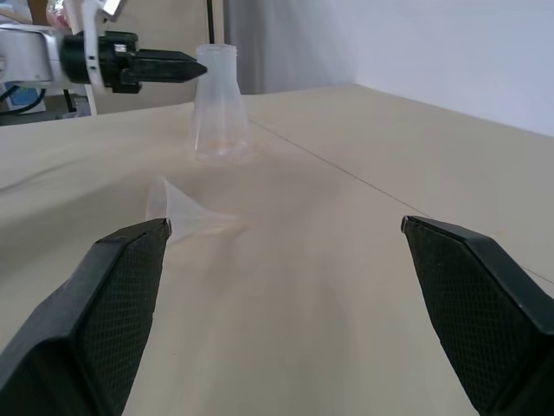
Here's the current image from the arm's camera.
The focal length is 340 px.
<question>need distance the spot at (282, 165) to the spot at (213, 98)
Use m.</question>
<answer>approx 0.121 m</answer>
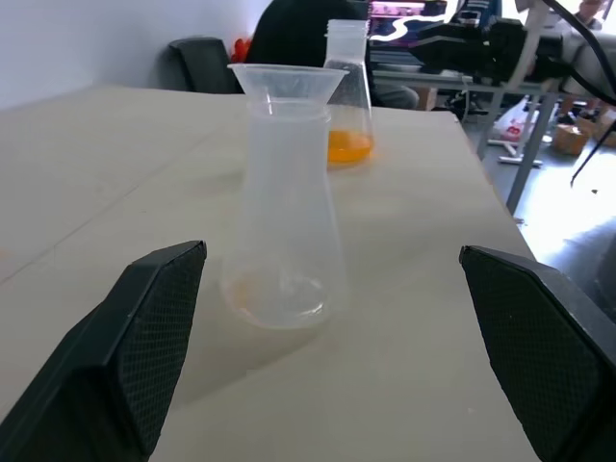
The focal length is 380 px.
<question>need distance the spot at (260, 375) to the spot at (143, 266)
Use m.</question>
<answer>approx 0.139 m</answer>
